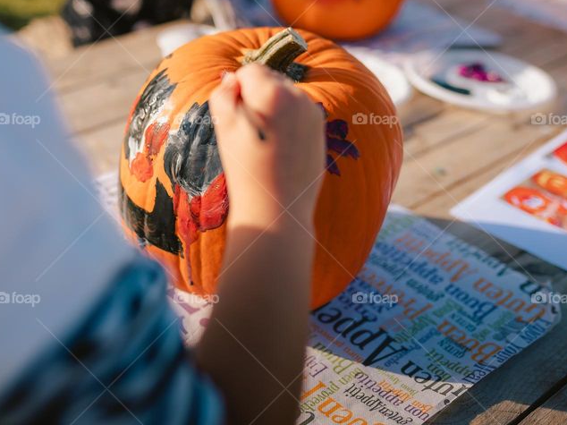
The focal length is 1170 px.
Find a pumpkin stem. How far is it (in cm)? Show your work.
Position in the image: (279, 50)
Edge pixels: (245, 63), (303, 39)
Size in pixels = √((303 − 245)² + (63 − 39)²) = 63 px
Real size ≈ 5.2 cm
Depth = focal length × real size ÷ size in pixels = 1170 × 5.2 ÷ 63 = 96.6 cm
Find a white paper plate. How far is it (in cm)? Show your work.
Position in the image: (478, 92)
Edge pixels: (405, 71), (555, 92)
Size in pixels = √((555 − 405)² + (92 − 71)²) = 151 px
Real size ≈ 17.6 cm
Depth = focal length × real size ÷ size in pixels = 1170 × 17.6 ÷ 151 = 136.4 cm
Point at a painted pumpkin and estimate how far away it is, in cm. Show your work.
Position in the image: (194, 167)
Edge pixels: (119, 175), (401, 135)
Size in pixels = √((401 − 119)² + (175 − 135)²) = 285 px
Real size ≈ 24.0 cm
Depth = focal length × real size ÷ size in pixels = 1170 × 24.0 ÷ 285 = 98.5 cm
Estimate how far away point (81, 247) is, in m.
0.606
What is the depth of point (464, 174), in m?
1.189
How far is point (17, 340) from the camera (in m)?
0.595
